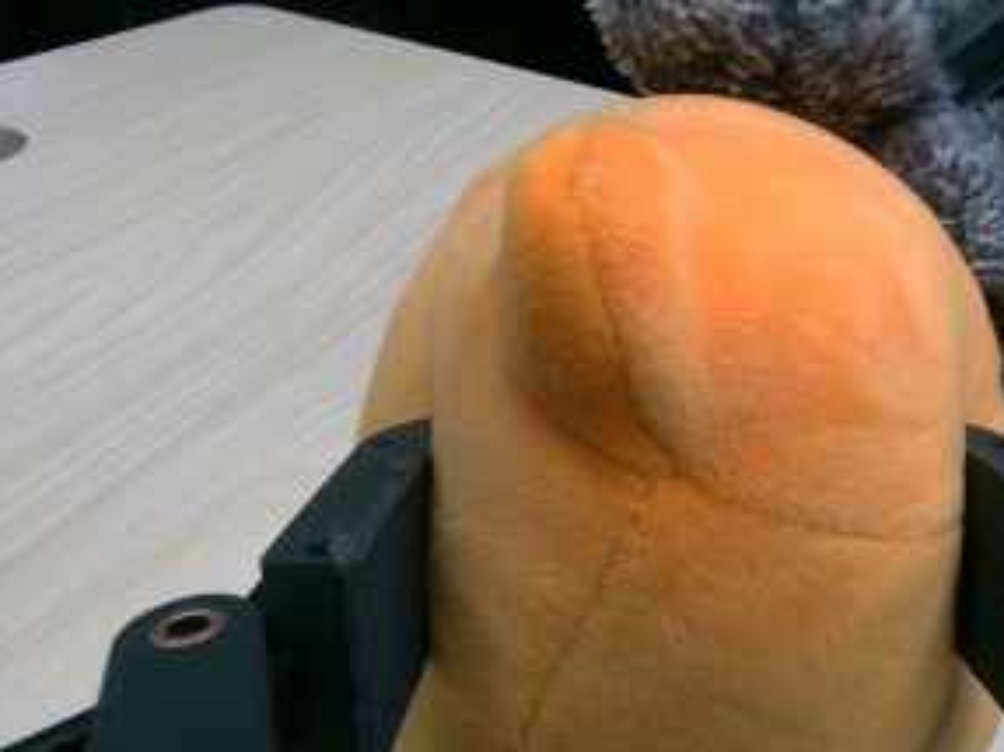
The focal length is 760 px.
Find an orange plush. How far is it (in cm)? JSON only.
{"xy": [690, 351], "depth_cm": 7.0}
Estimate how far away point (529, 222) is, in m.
0.072
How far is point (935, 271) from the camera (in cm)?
8.0
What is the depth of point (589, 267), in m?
0.070
